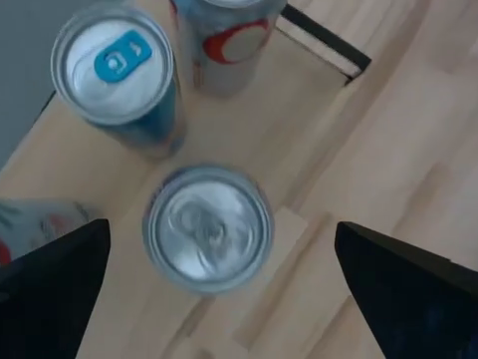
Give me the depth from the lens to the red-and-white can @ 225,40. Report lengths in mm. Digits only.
168
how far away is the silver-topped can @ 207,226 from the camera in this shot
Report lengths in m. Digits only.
0.144
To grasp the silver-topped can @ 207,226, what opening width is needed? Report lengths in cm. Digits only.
5.7
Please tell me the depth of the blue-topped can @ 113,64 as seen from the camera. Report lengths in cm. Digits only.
13.5
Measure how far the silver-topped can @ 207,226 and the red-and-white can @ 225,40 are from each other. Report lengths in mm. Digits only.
98
